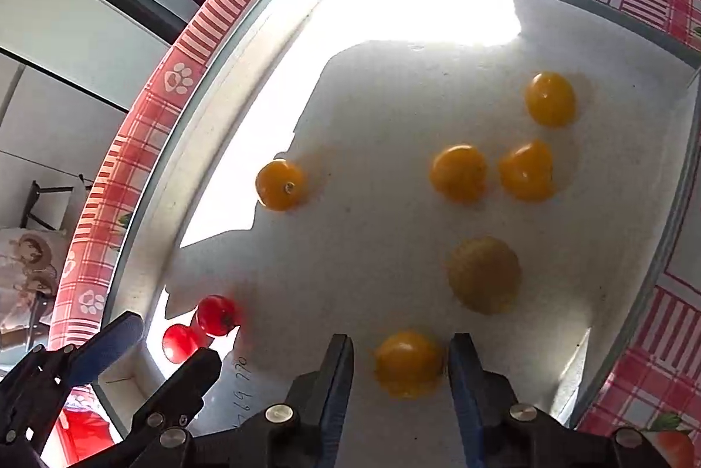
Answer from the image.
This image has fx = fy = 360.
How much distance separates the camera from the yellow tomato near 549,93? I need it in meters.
Measured from the camera, the yellow tomato near 549,93 is 0.116 m away.
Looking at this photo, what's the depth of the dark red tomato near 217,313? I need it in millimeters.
From the lens, the dark red tomato near 217,313 is about 145 mm away.
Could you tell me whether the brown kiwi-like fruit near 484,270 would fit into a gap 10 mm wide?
nope
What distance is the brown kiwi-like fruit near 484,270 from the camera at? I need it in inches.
The range from the camera to the brown kiwi-like fruit near 484,270 is 4.4 in.
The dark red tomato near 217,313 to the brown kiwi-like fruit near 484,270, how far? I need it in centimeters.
Measured in 3D, the distance from the dark red tomato near 217,313 to the brown kiwi-like fruit near 484,270 is 11.5 cm.
